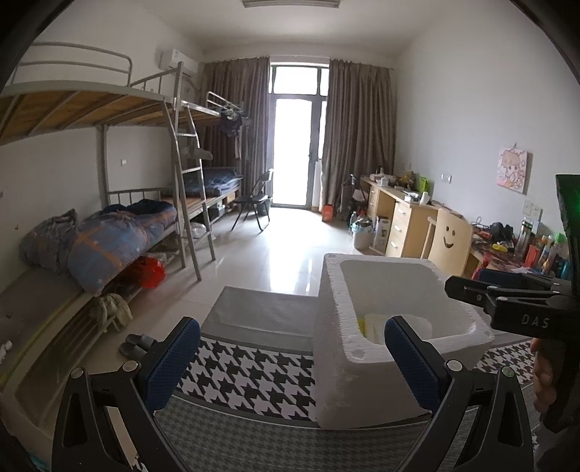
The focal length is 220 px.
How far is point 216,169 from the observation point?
3.358 meters

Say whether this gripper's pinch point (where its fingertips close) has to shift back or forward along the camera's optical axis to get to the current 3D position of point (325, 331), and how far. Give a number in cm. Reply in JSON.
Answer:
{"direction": "forward", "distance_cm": 10.5}

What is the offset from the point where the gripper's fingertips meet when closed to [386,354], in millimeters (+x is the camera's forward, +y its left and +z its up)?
(15, -73, -42)

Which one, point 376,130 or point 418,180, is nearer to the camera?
point 418,180

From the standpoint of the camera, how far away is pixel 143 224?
4.057 ft

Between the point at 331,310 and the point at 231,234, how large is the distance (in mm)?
2578

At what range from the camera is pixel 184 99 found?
8.693 feet

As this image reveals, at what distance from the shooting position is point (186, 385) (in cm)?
25.1

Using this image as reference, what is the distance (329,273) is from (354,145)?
3573 mm

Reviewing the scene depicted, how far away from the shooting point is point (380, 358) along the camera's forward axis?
0.142 m

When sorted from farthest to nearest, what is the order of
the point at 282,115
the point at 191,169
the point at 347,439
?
the point at 282,115, the point at 191,169, the point at 347,439

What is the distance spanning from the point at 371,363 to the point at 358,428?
0.163 meters

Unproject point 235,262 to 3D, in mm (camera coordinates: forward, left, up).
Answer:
(2069, 532, -90)

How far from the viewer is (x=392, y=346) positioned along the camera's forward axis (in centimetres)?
9.8

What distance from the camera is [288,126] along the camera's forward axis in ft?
10.822

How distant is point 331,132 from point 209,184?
203.9 cm

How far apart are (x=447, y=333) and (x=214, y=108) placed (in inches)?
109.47

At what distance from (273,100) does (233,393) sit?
395.1cm

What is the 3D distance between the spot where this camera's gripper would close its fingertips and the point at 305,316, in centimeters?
29.7

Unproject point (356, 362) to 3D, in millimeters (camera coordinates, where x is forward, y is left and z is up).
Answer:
(141, -47, -78)

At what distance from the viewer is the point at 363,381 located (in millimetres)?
151

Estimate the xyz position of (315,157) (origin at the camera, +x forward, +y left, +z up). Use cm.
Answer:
(348.9, -39.9, 158.8)

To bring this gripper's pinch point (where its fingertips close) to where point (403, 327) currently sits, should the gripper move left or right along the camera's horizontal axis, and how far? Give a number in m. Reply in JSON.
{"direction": "right", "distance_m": 0.054}

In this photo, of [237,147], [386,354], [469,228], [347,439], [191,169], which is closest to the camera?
[386,354]

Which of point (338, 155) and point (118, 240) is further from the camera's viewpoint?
point (338, 155)

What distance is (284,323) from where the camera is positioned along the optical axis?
391mm

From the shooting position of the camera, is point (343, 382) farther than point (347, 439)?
No
